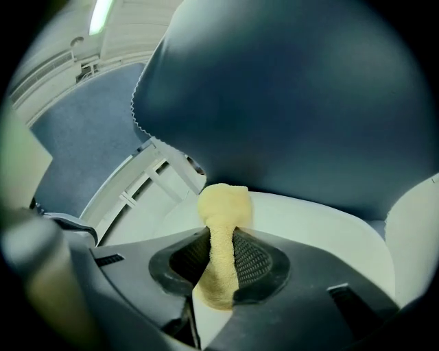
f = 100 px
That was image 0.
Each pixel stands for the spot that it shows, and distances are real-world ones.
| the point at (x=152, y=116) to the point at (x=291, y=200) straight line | 25.9 cm. |
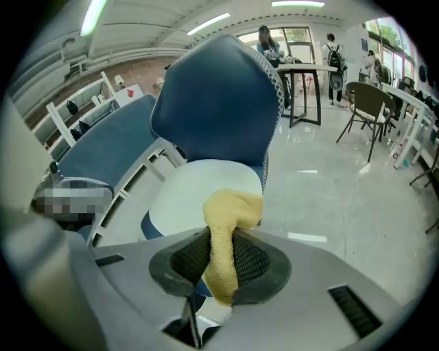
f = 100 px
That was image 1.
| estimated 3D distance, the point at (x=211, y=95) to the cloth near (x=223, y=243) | 30.7 cm. |
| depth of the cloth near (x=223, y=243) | 9.0 cm. |
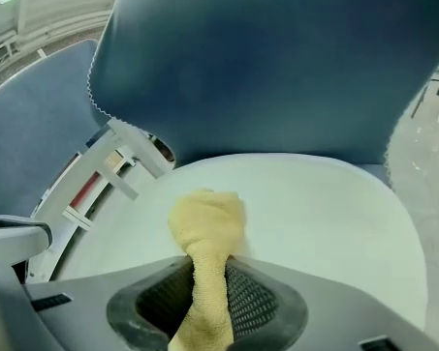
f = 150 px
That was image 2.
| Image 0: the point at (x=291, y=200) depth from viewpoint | 13.2 cm. |
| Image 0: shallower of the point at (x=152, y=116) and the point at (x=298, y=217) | The point at (x=298, y=217). |
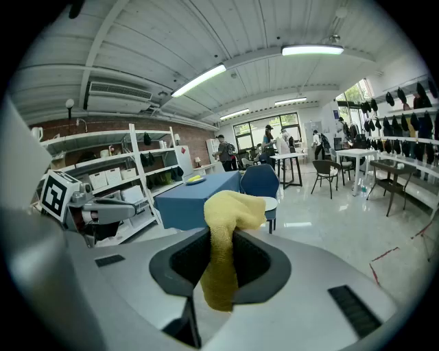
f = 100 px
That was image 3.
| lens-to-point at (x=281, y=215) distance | 139.0 cm. |
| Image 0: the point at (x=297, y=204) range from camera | 12.5 cm. |
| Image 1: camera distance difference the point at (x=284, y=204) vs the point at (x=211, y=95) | 40.5 cm. |
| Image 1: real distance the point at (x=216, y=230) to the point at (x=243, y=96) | 24.7 cm. |
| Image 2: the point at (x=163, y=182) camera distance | 26.5 cm. |
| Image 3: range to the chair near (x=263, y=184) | 116.7 cm. |
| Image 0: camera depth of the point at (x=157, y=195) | 132.0 cm. |
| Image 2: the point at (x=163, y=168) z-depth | 40.1 cm. |
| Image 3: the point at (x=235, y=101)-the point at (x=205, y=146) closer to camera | The point at (x=235, y=101). |
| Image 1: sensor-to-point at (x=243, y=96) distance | 18.6 cm. |
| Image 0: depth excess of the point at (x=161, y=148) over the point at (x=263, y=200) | 11.3 cm. |
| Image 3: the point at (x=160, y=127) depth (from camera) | 273.8 cm. |
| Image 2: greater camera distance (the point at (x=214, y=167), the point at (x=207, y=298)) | The point at (x=214, y=167). |
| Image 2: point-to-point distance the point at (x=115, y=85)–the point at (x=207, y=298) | 32.1 cm. |
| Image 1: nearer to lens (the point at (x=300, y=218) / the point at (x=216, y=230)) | The point at (x=216, y=230). |
